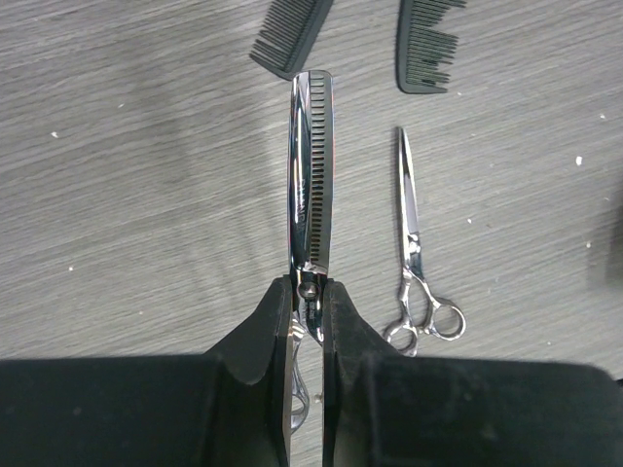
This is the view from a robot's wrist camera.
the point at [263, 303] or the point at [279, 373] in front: the point at [279, 373]
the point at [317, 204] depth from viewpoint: 13.2 cm
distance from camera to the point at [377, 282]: 26.9 cm
